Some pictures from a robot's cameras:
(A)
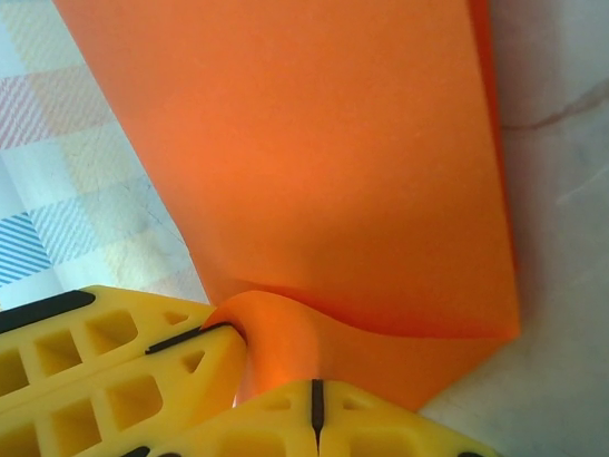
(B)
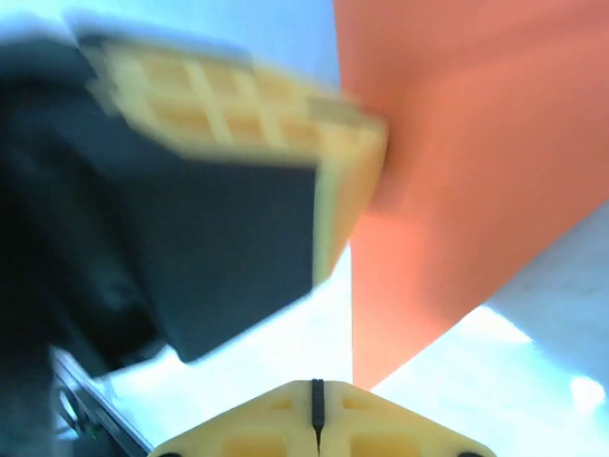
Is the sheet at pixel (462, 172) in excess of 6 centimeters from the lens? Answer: yes
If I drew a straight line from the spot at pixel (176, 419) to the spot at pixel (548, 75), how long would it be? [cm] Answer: It comes to 27.0 centimeters.
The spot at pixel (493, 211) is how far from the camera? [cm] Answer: Maybe 9.6 centimeters.
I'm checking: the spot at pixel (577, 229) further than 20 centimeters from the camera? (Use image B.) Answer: no
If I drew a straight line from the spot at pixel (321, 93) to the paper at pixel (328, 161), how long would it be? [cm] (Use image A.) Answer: Straight line: 0.9 centimeters.
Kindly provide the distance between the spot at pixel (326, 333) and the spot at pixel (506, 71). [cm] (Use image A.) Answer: Best guess: 5.5 centimeters.
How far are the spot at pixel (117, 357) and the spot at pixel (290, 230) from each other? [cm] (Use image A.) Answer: Approximately 5.6 centimeters.
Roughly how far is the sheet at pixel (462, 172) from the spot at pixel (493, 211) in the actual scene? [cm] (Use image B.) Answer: roughly 1.1 centimeters
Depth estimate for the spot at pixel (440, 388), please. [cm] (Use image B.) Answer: It's roughly 11.7 centimeters from the lens.
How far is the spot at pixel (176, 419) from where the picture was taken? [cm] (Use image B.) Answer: Maybe 27.0 centimeters.
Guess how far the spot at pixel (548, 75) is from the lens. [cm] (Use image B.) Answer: The camera is 8.3 centimeters from the spot at pixel (548, 75).
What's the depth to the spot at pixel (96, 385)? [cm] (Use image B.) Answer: Roughly 40.8 centimeters from the viewpoint.
